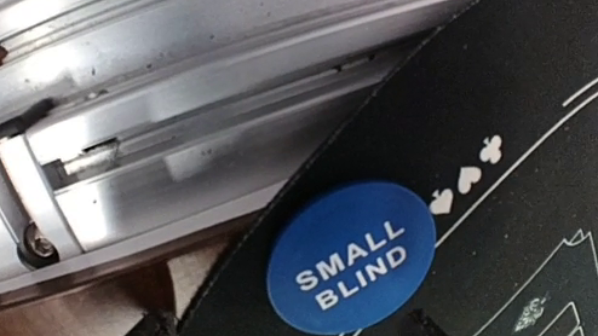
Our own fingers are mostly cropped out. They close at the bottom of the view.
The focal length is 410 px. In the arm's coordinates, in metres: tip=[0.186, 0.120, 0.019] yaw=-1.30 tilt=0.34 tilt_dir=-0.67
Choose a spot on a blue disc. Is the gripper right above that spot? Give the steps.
Blue disc: pixel (350, 260)
Where the gripper would land: (280, 319)
Error right in the picture: about 0.019 m
Error up in the picture: about 0.016 m
Picture right, in the arm's axes = (cos(yaw), sin(yaw)) = (cos(-1.30), sin(-1.30)) = (0.267, -0.964)
Picture up, in the arm's axes = (-sin(yaw), cos(yaw)) = (0.964, 0.267)
Move = error right * picture right + error up * picture up = 0.019 * (0.267, -0.964) + 0.016 * (0.964, 0.267) = (0.020, -0.014) m
Goal = tip + move = (0.186, 0.120) + (0.020, -0.014) = (0.206, 0.106) m
Distance to move = sqrt(0.020^2 + (-0.014)^2) = 0.024 m
Lined up (within 0.02 m)? 0.024 >= 0.02, so no
